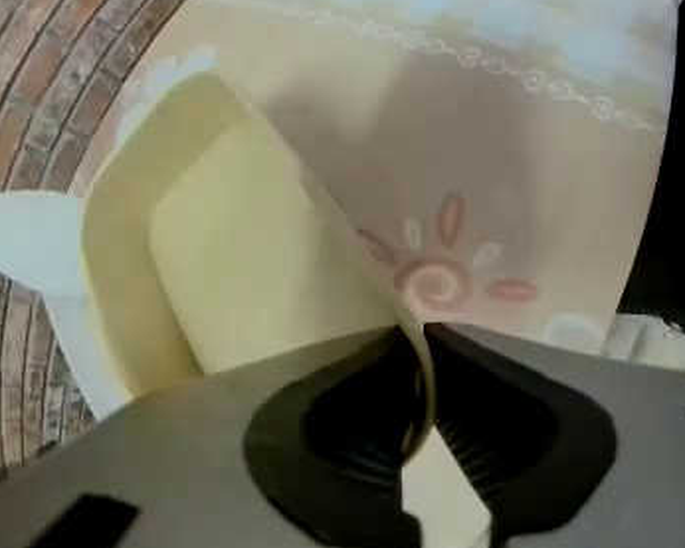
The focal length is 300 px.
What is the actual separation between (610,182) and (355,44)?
226 millimetres

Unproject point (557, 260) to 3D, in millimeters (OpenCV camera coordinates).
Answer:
(122, -1, 147)

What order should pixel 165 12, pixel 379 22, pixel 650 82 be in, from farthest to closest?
pixel 165 12
pixel 379 22
pixel 650 82

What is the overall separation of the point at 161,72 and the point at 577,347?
0.504 m

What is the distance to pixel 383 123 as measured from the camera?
191mm

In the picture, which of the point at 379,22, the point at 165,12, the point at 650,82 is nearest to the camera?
the point at 650,82

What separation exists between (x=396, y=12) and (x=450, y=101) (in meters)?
0.110

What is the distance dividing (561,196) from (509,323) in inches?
3.25

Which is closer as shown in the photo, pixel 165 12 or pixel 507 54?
pixel 507 54

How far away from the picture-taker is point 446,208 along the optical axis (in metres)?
0.173

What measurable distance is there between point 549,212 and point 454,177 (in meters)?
0.063

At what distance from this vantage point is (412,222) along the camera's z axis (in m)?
0.182

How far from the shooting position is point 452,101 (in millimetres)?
170

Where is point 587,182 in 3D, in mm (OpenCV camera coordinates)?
(146, -47, 136)

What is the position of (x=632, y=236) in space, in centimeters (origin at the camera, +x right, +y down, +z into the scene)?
(16.8, -1.0, 12.6)

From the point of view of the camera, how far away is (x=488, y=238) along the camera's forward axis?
0.537 feet

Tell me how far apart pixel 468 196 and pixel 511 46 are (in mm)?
124

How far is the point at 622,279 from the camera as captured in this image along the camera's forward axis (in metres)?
0.131

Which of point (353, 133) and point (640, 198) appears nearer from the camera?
point (640, 198)

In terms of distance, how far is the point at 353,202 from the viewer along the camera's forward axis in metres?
0.199

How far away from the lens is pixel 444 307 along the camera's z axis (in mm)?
175

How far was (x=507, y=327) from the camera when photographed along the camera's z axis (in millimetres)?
160

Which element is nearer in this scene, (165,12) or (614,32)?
(614,32)
